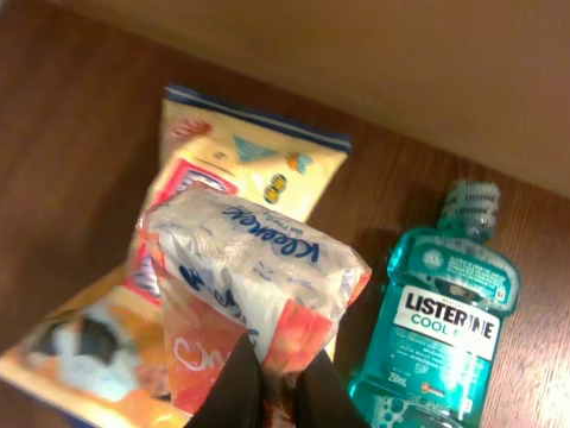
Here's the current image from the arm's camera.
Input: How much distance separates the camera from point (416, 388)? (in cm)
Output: 21.1 cm
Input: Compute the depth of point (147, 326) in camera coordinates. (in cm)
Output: 18.5 cm
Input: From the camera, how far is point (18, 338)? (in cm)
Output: 25.3 cm
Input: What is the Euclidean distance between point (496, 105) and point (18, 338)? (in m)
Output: 0.343 m
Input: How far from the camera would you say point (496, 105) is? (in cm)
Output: 23.7 cm
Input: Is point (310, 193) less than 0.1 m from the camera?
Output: no
